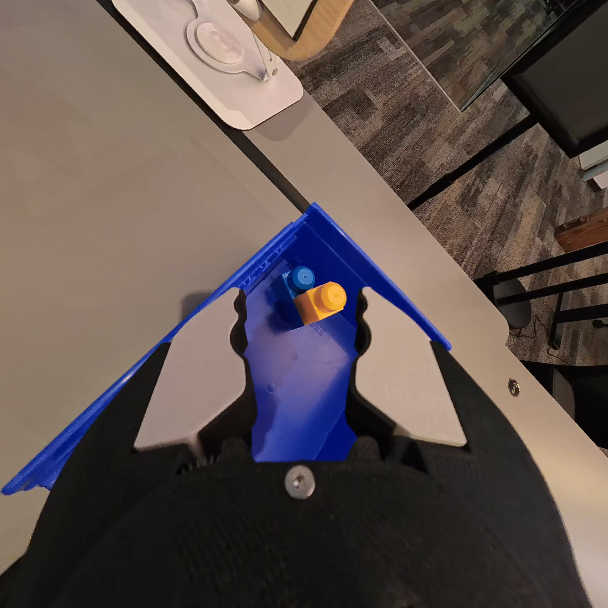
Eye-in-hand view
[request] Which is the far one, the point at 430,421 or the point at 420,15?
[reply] The point at 420,15.
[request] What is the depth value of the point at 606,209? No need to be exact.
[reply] Around 2.0 m.
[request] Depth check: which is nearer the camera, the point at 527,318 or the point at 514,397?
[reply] The point at 514,397.
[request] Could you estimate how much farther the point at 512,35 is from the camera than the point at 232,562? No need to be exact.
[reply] Around 2.9 m.
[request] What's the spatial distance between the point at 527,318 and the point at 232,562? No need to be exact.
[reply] Around 2.1 m.
